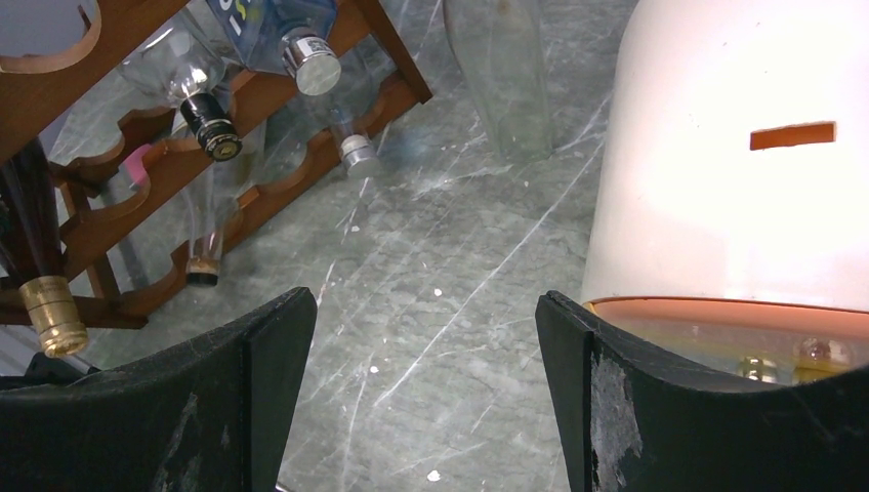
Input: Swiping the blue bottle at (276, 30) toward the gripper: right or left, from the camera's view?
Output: Right
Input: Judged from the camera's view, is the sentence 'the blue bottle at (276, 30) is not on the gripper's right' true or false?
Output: True
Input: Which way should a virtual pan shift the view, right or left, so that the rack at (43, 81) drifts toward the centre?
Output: Left
